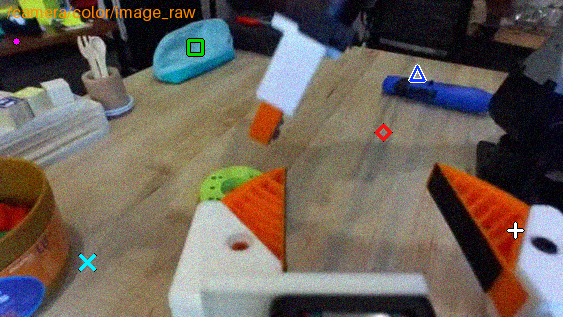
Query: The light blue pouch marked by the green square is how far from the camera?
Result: Relative to the camera, the light blue pouch marked by the green square sits at a depth of 704 millimetres.
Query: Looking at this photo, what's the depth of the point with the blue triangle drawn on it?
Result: The picture puts the point with the blue triangle drawn on it at a depth of 770 millimetres.
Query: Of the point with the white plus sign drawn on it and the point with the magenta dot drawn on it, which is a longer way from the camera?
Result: Looking at the point with the white plus sign drawn on it and the point with the magenta dot drawn on it, the one further back is the point with the magenta dot drawn on it.
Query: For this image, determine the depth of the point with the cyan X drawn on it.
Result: The distance from the camera to the point with the cyan X drawn on it comes out to 329 millimetres.
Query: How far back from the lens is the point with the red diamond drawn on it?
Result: Along the camera's viewing axis, the point with the red diamond drawn on it is 550 millimetres out.
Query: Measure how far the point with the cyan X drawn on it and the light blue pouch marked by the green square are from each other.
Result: The distance of the point with the cyan X drawn on it from the light blue pouch marked by the green square is about 515 millimetres.
